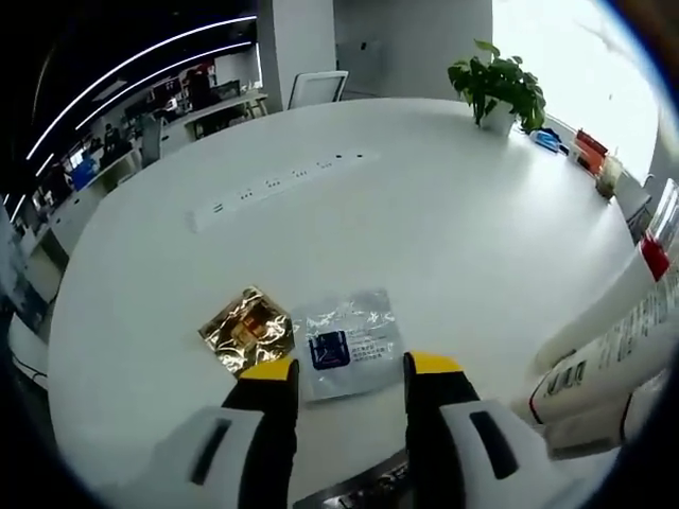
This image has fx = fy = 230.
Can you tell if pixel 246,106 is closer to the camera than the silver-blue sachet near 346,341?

No

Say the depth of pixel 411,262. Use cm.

I'd estimate 18.9 centimeters.

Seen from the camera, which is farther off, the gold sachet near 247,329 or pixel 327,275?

Pixel 327,275 is more distant.

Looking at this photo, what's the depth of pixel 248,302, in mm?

Pixel 248,302 sits about 166 millimeters away.

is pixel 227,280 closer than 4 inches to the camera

No

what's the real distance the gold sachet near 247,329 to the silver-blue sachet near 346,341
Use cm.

7.4 centimeters

